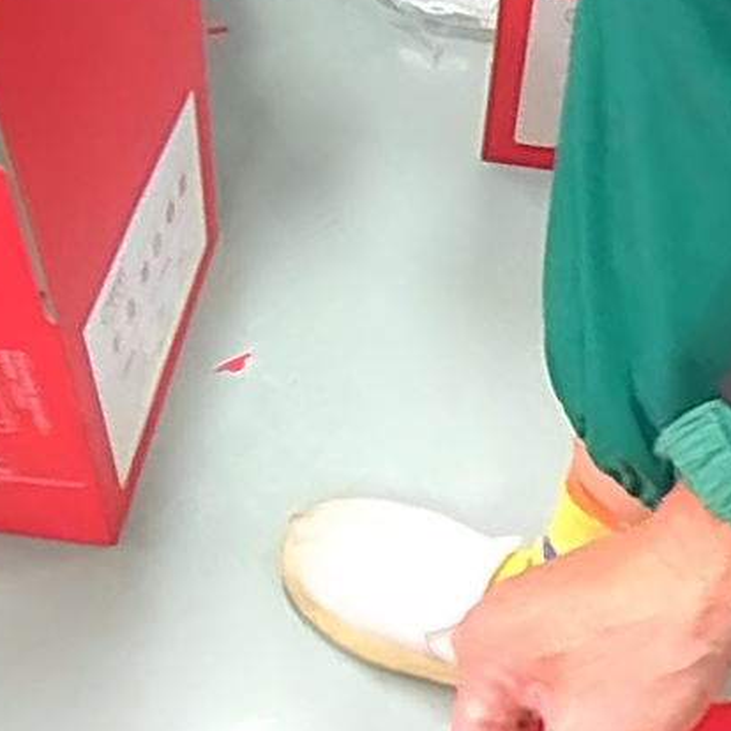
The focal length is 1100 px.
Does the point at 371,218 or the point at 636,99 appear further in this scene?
the point at 371,218

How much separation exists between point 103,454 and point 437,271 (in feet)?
1.330

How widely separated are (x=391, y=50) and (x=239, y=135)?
0.216 metres

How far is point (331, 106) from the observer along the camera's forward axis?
1087 mm

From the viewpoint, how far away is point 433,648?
1.966ft

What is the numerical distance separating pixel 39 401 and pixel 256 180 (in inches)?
17.95

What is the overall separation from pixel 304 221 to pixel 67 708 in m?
0.483

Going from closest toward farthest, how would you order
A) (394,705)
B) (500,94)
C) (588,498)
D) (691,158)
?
1. (691,158)
2. (588,498)
3. (394,705)
4. (500,94)

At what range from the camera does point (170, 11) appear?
2.285ft

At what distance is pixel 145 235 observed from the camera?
678 mm

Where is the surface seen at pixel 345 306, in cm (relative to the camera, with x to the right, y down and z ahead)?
(-1.7, -4.8, 89.6)

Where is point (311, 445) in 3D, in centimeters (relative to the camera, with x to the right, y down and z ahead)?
(-3.8, 5.5, 76.9)

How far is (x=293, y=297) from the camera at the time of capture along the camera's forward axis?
89.5cm

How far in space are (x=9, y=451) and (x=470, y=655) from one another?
368 mm

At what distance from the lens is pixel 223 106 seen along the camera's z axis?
3.406ft

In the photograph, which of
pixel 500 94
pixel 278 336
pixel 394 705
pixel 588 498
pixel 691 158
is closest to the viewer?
pixel 691 158

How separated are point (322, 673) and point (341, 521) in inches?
3.37

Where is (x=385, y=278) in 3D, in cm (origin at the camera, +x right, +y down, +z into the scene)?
(1.7, -7.5, 94.0)

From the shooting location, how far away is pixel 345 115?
1073 mm

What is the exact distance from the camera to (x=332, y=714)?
630 millimetres

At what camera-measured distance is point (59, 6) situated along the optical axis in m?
0.538

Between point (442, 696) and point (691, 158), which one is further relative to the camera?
point (442, 696)

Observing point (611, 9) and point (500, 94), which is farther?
point (500, 94)
